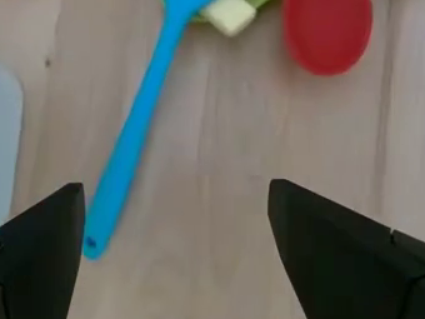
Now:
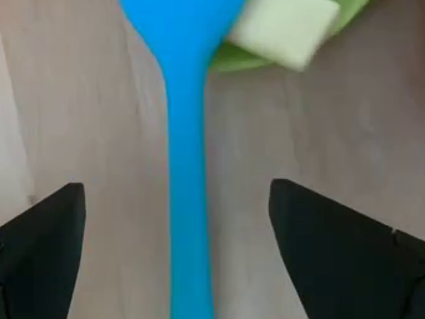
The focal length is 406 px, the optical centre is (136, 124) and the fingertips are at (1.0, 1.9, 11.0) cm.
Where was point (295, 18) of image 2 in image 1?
[233, 9]
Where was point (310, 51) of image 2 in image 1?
[235, 28]
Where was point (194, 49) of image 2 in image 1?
[186, 8]
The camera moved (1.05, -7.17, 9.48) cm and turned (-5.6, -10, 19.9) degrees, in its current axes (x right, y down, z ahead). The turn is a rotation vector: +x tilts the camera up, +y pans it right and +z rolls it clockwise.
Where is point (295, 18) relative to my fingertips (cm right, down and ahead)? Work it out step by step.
Same point in image 1: (233, 9)
Lens distortion: small
With the camera's turn undone = (233, 9) rotated by (5.6, 10, -19.9) degrees = (258, -84)
Parallax in y = -84 − 18 = -102 px
Pixels from centre = -84 − 124 = -208 px
Depth = (focal length × move down − pixels from centre × move ahead) ÷ parallax = (406 × (-7.17) − (-208) × 9.48) ÷ (-102) = (-2911.02 − (-1971.84)) ÷ (-102) = -939.18 ÷ (-102) = 9.2 cm
Right of the camera = (x − centre x) × depth ÷ focal length = (295 − 136) × 9.2 ÷ 406 = 3.6 cm
Down from the camera = (y − centre y) × depth ÷ focal length = (18 − 124) × 9.2 ÷ 406 = -2.4 cm
From the fingertips = (right, down, depth) − fingertips = (3.6, -2.4, 9.2) − (1.0, 1.9, 11.0) = (2.6, -4.3, -1.8) cm
Would closing now pinch that exact spot? no
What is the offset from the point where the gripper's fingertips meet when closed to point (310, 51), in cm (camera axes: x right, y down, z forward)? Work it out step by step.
Same point in image 1: (235, 28)
Lens distortion: small
With the camera's turn undone = (235, 28) rotated by (5.6, 10, -19.9) degrees = (267, -64)
Parallax in y = -64 − 51 = -115 px
Pixels from centre = -64 − 124 = -188 px
Depth = (focal length × move down − pixels from centre × move ahead) ÷ parallax = (406 × (-7.17) − (-188) × 9.48) ÷ (-115) = (-2911.02 − (-1782.24)) ÷ (-115) = -1128.78 ÷ (-115) = 9.8 cm
Right of the camera = (x − centre x) × depth ÷ focal length = (310 − 136) × 9.8 ÷ 406 = 4.2 cm
Down from the camera = (y − centre y) × depth ÷ focal length = (51 − 124) × 9.8 ÷ 406 = -1.8 cm
From the fingertips = (right, down, depth) − fingertips = (4.2, -1.8, 9.8) − (1.0, 1.9, 11.0) = (3.2, -3.7, -1.2) cm
Would closing now pinch that exact spot? no
